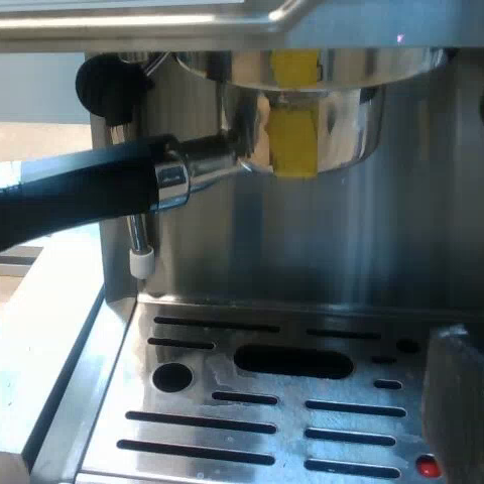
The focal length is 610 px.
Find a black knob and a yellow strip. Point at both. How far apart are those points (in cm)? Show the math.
Black knob: at (106, 87), depth ~ 26.4 cm
Yellow strip: at (294, 132), depth ~ 20.1 cm
Gap across the image ~ 7.6 cm
Depth gap = 26.4 - 20.1 = 6.3 cm
Distance = sqrt(gap across the image**2 + depth gap**2) = sqrt(7.6**2 + 6.3**2) = 9.9 cm
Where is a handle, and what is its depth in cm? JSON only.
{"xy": [61, 192], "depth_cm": 19.8}
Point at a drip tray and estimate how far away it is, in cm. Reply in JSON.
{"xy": [271, 403], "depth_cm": 27.5}
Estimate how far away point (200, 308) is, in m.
0.329
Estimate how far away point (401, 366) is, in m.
0.288
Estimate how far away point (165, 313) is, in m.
0.328
